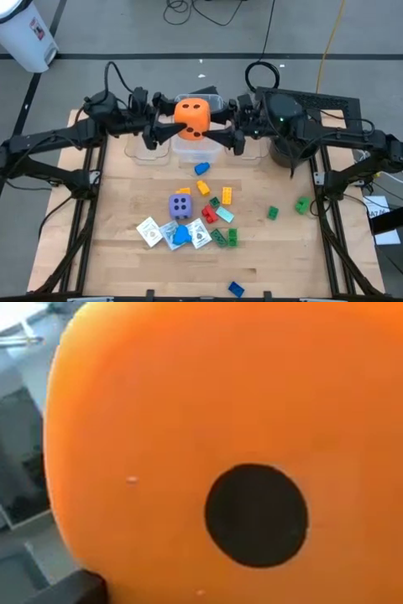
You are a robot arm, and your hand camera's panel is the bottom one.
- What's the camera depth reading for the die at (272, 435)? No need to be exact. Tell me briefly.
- 8 centimetres, roughly.
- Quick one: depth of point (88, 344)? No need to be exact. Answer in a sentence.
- It's roughly 9 centimetres from the lens.
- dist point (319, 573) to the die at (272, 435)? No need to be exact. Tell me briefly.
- Straight line: 2 centimetres.
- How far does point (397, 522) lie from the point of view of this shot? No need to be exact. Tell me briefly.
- 8 centimetres.
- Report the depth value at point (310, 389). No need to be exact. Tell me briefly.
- 8 centimetres or so.
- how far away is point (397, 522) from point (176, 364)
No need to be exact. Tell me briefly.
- Best guess: 4 centimetres.
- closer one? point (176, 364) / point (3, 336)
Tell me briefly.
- Looks like point (176, 364).
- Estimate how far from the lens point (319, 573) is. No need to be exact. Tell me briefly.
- Looks like 8 centimetres.
